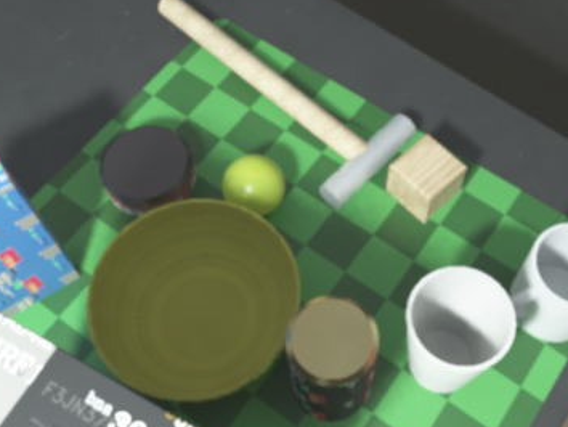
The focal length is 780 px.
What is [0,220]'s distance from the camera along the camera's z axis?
584mm

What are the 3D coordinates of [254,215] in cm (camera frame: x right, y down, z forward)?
(-2.5, 0.2, 66.3)

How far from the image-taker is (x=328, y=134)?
0.744 m

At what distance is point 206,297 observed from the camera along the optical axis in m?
0.695

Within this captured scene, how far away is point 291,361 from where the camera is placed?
549 millimetres

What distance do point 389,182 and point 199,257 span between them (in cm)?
18.6

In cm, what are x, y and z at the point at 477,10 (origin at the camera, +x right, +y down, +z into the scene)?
(27.7, -29.1, 108.7)

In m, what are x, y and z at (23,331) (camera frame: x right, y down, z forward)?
(-0.127, 0.057, 0.394)

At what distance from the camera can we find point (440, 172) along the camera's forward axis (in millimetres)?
689

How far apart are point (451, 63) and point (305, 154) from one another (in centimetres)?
55.0

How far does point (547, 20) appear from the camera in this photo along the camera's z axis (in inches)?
39.71

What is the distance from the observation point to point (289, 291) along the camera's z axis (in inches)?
25.92

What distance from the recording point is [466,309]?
0.626 meters

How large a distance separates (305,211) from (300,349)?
0.208 meters

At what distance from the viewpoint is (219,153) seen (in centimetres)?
76.6

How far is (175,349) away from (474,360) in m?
0.252
